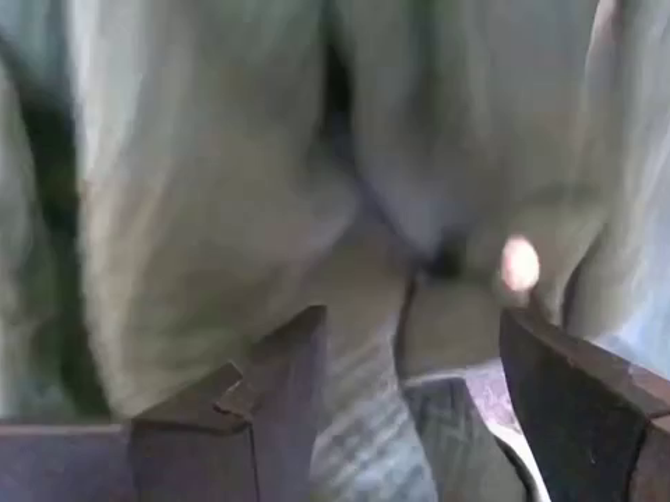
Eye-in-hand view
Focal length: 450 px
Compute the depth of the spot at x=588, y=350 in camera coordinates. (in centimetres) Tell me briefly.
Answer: Measured from the camera, the spot at x=588, y=350 is 7.7 cm away.
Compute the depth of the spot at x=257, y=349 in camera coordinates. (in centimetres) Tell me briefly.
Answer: Measured from the camera, the spot at x=257, y=349 is 8.1 cm away.
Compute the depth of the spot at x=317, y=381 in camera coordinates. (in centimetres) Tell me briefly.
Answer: Measured from the camera, the spot at x=317, y=381 is 9.3 cm away.
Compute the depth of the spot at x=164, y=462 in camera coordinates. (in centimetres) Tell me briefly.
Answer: Measured from the camera, the spot at x=164, y=462 is 3.9 cm away.
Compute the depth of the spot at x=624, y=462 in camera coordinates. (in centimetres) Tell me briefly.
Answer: Measured from the camera, the spot at x=624, y=462 is 5.9 cm away.
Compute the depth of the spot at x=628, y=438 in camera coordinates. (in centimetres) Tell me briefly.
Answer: Measured from the camera, the spot at x=628, y=438 is 5.8 cm away.
